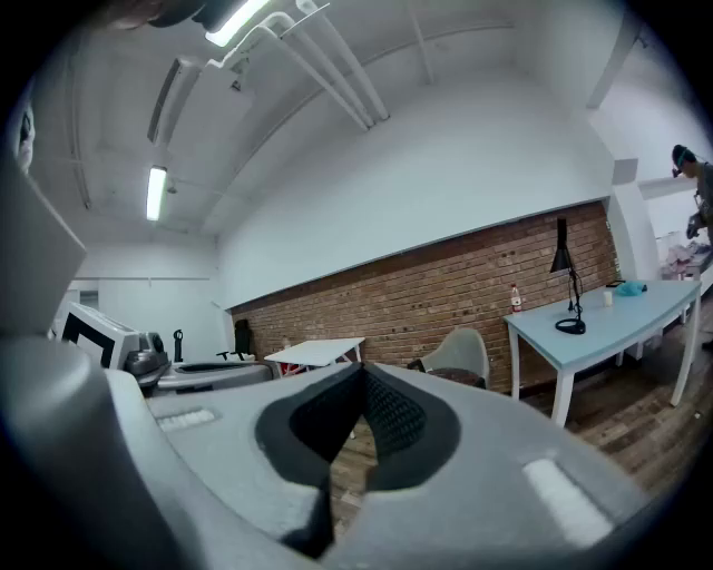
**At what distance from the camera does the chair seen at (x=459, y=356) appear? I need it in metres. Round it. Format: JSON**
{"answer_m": 1.0}

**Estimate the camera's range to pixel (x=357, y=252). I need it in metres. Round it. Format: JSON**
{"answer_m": 1.4}

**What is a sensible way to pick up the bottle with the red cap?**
Grip it gently around the middle of its body and keep it upright.

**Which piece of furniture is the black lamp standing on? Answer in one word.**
Table

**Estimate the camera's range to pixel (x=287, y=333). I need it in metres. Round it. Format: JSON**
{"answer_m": 2.1}

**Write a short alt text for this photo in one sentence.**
A fisheye view past a grey gripper shows a white-walled room with a strip of brickwork, tables and a person at the right edge.

